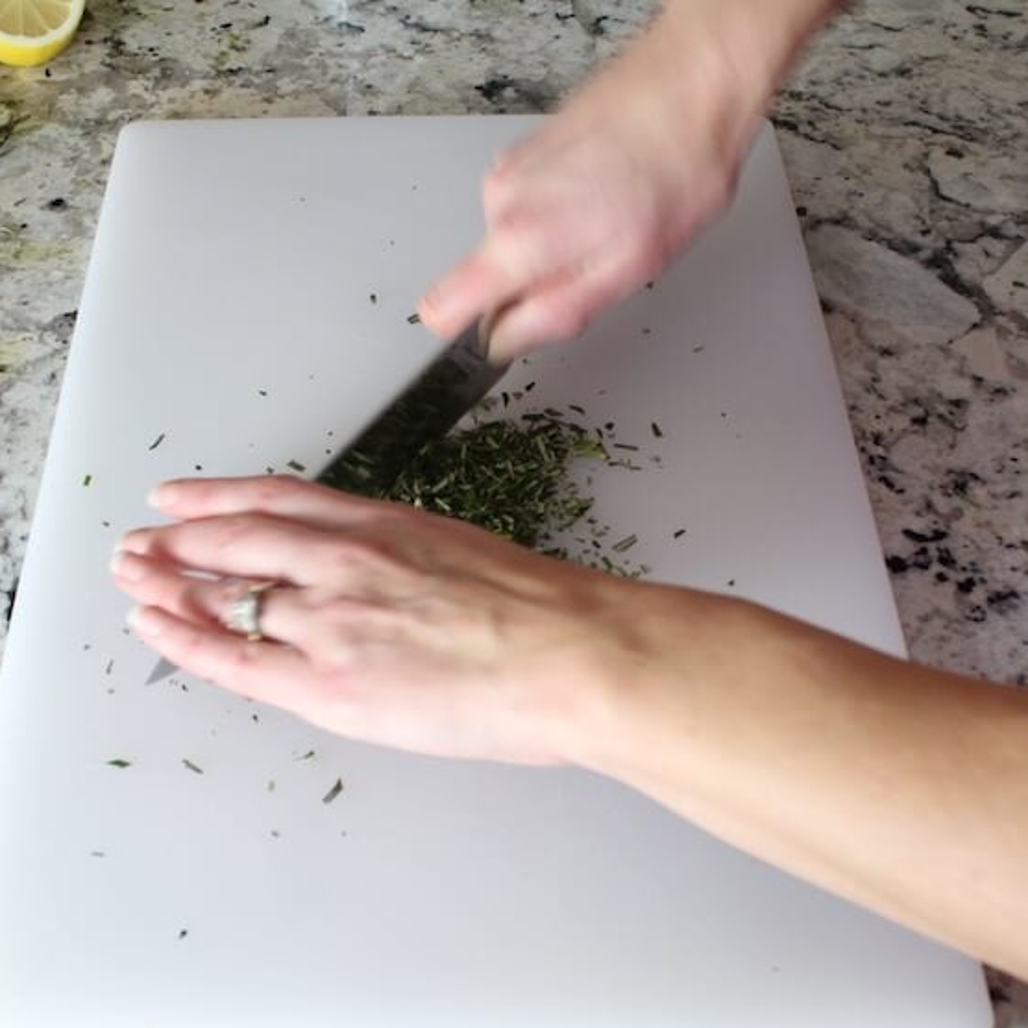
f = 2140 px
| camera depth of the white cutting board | 74.4 centimetres |
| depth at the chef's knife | 81.4 centimetres |
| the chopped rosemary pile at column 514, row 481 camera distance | 81.8 centimetres |
